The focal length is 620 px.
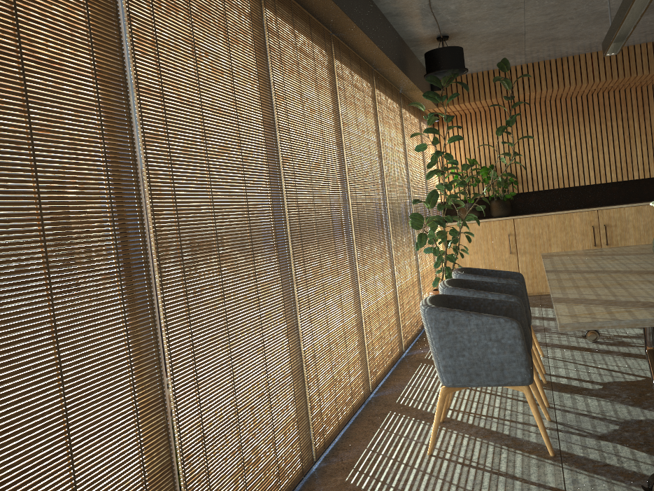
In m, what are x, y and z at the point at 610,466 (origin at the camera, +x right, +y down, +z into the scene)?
(1.57, 1.22, 3.41)

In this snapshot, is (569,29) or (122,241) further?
(569,29)

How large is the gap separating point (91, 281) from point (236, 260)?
1.08 metres

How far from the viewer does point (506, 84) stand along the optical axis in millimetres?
7644

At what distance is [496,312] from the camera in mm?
4257

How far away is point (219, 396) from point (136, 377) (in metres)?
0.62

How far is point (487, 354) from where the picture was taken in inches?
146

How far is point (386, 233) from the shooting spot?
6.39 m

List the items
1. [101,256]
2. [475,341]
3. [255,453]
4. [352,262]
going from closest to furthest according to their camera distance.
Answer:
1. [101,256]
2. [255,453]
3. [475,341]
4. [352,262]

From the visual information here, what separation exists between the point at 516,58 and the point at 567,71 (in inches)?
33.4

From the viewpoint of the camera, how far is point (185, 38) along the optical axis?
9.34 feet

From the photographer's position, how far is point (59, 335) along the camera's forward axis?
1.94 metres

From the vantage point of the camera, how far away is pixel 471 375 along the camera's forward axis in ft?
12.4

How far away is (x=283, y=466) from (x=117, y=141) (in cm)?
203

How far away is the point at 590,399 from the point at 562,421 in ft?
1.68

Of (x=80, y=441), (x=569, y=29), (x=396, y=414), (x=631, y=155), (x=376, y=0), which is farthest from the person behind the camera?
(x=631, y=155)

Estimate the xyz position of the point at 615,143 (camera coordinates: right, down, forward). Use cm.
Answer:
(458, -162, 976)

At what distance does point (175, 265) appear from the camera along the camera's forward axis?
2.59 meters

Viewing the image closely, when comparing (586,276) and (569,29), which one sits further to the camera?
(569,29)

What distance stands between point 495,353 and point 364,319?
5.65 ft

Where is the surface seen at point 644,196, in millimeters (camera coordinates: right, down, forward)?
(5102, -786, 9864)

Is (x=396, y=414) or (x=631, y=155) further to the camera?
(x=631, y=155)

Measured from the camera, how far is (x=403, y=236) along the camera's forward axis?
7.25 m
